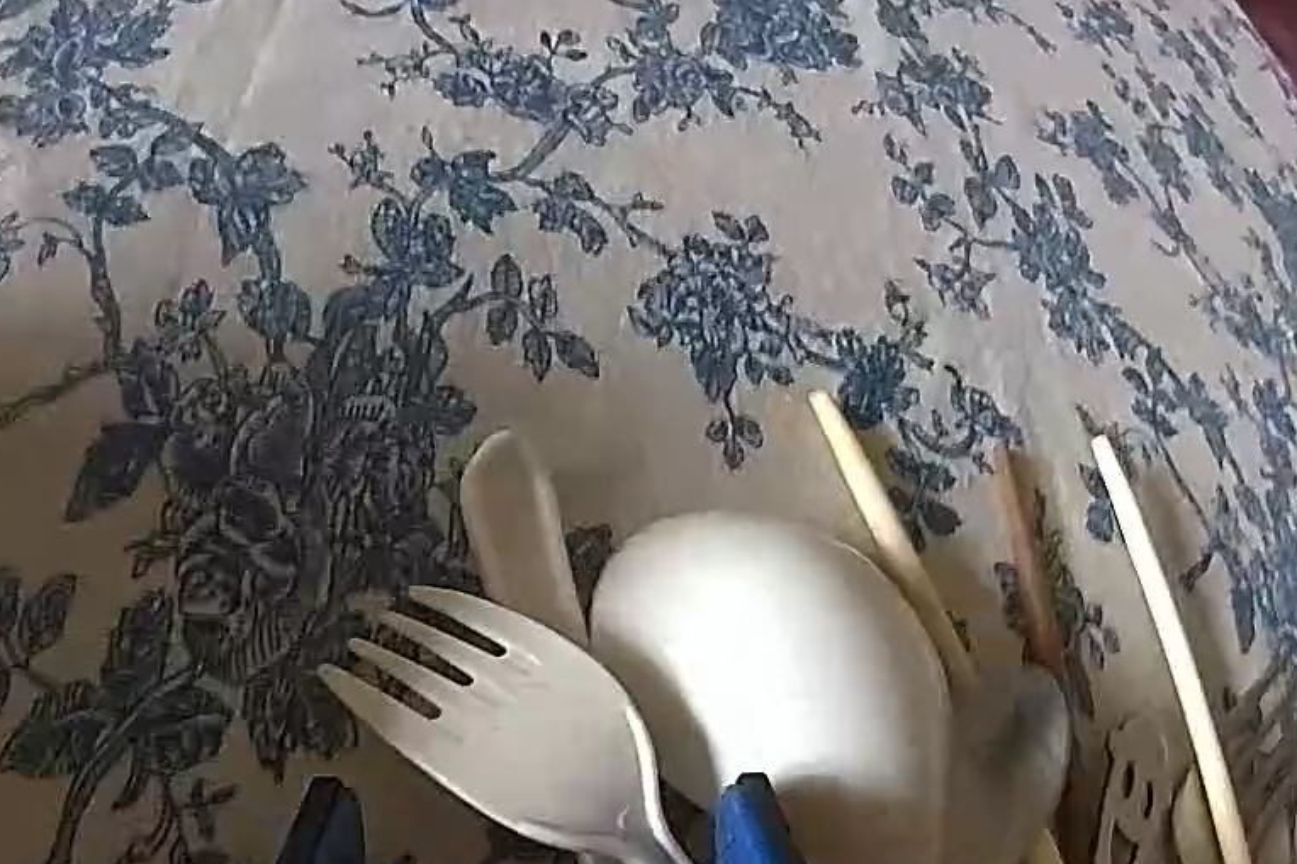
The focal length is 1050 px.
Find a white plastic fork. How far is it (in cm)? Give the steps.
Location: (511, 698)
Edges: (518, 834), (618, 681)
Apparent size = √((618 − 518)² + (834 − 681)²) = 183 px
Actual size ≈ 2.3 cm
Depth = focal length × actual size ÷ apparent size = 1050 × 2.3 ÷ 183 = 13.2 cm
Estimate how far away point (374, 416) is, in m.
0.159
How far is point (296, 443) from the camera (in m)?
0.153
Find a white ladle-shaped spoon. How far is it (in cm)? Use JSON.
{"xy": [781, 647], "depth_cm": 12.9}
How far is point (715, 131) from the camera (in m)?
0.216
